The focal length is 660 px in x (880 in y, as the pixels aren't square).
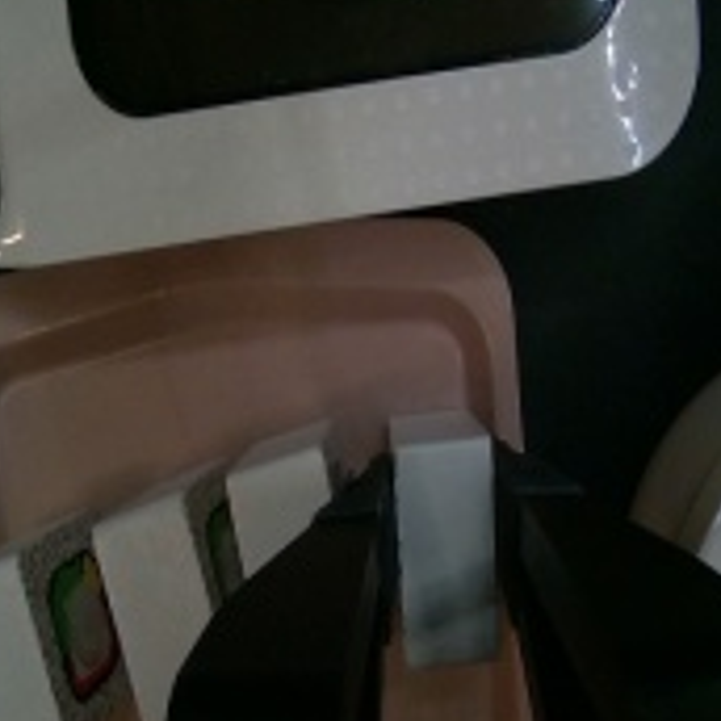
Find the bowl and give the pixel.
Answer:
(697, 450)

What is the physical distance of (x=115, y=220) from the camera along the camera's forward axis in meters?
0.153

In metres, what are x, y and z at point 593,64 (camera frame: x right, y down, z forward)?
(0.051, -0.048, 0.142)

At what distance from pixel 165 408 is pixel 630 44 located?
13.5cm

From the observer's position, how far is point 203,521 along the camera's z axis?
0.496ft

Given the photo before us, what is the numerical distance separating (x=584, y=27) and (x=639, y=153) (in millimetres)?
24

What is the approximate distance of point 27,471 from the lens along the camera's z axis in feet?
0.617

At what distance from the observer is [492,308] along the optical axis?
0.547 feet

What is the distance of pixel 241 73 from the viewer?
151 mm

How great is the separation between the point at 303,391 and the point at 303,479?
4.1 centimetres

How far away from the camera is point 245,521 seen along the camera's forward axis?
14.4 cm

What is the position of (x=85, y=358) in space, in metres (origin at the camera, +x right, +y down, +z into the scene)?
(-0.075, 0.000, 0.186)

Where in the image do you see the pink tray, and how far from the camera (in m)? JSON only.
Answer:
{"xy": [127, 375], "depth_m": 0.185}

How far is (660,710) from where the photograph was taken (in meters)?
0.067

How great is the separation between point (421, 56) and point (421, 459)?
0.067 metres

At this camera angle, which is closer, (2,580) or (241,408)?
(2,580)

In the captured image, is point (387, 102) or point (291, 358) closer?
point (387, 102)

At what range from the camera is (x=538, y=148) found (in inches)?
5.66

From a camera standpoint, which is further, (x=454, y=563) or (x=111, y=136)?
(x=111, y=136)
